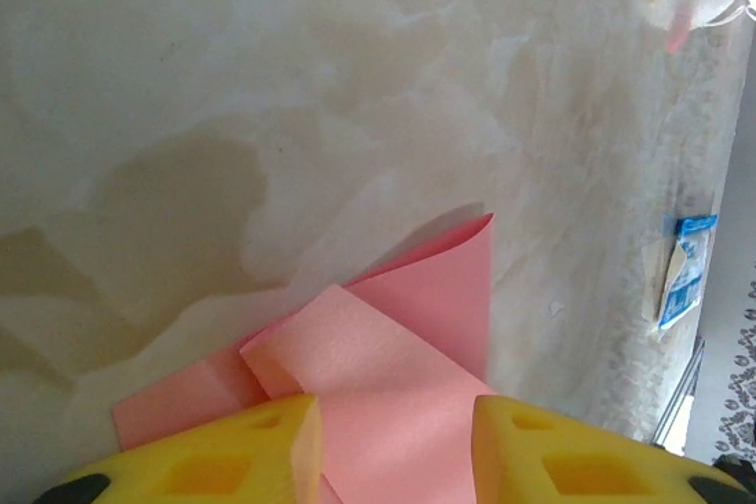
Q1. how far ahead of the gripper tips is the pink paper at (395, 397) along its axis
(in centimetres)
A1. The fingertips would come level with the pink paper at (395, 397) after a forward move of 2.0 cm.

